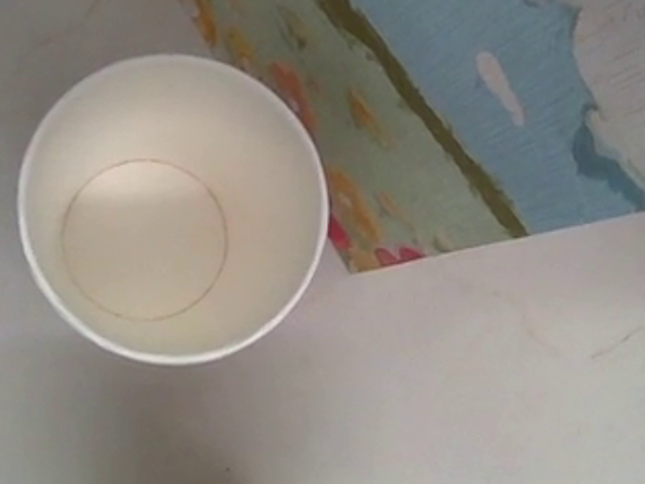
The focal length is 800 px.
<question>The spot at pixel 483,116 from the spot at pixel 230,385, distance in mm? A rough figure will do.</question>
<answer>Between the spot at pixel 483,116 and the spot at pixel 230,385, the distance is 181 mm.</answer>
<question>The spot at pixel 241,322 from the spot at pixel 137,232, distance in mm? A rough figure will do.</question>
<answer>Between the spot at pixel 241,322 and the spot at pixel 137,232, the distance is 81 mm.</answer>
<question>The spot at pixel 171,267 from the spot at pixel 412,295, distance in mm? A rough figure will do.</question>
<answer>Between the spot at pixel 171,267 and the spot at pixel 412,295, the distance is 120 mm.</answer>
